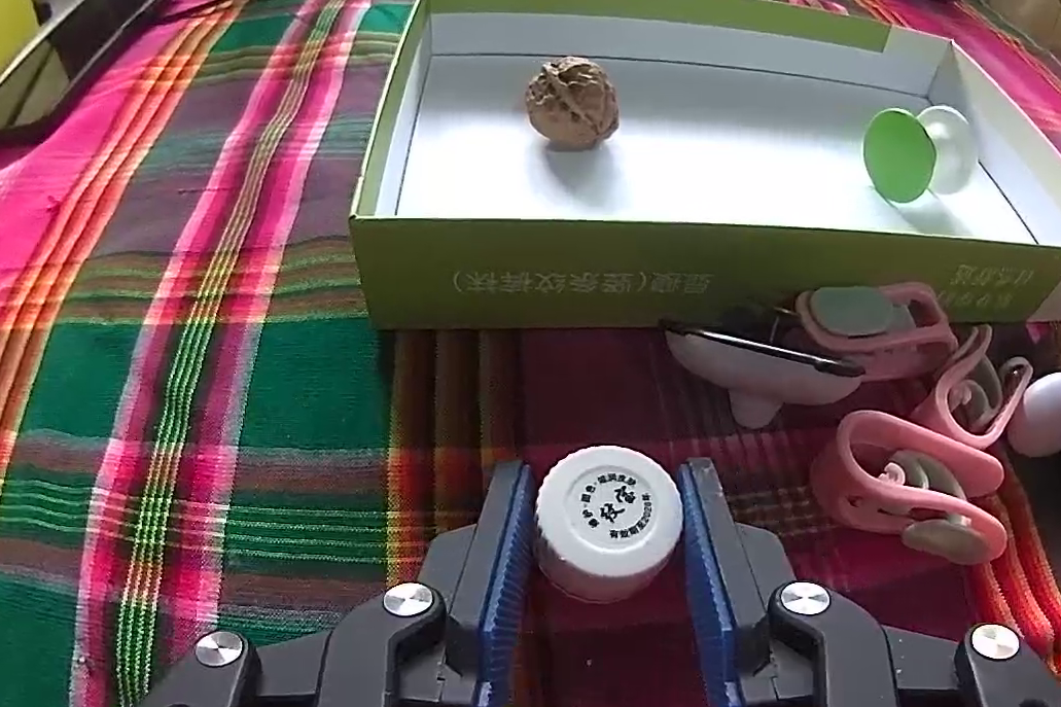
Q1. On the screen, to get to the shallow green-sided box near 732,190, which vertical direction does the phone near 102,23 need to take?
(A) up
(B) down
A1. B

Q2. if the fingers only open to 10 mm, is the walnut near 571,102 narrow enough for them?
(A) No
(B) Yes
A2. A

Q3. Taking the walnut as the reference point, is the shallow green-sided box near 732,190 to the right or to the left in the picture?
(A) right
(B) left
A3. A

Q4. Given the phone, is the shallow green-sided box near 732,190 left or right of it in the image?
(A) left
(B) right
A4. B

